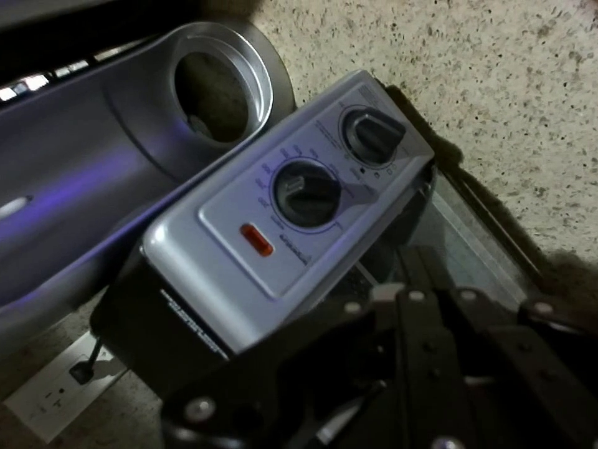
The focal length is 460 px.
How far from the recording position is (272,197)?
0.802ft

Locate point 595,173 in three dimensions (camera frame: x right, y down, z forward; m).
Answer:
(0.195, -0.033, 0.288)

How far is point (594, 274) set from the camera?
0.327 metres

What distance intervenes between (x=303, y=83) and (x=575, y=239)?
0.246 metres

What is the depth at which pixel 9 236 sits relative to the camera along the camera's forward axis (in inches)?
12.06

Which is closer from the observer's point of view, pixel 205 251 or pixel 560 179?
pixel 205 251

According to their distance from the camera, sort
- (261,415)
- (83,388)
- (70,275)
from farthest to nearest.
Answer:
1. (83,388)
2. (70,275)
3. (261,415)

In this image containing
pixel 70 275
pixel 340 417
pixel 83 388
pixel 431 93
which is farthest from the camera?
pixel 83 388

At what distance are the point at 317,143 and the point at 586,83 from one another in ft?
0.542

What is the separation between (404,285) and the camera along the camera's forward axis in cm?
14.0

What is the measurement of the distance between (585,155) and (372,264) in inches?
7.11

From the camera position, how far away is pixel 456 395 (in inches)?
3.16

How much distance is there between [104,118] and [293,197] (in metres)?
0.224

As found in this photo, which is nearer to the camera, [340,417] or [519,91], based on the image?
[340,417]

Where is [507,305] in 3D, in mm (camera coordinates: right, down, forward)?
(152, 59, 323)

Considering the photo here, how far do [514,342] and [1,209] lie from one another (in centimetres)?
30.3

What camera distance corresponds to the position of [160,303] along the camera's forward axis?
25.7cm

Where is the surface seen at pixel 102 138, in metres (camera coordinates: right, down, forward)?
(-0.157, -0.069, 0.380)

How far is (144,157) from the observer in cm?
40.8

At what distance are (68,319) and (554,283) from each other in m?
0.576

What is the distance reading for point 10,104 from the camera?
30.6 cm

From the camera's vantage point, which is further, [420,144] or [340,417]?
[420,144]

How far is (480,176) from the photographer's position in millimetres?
338
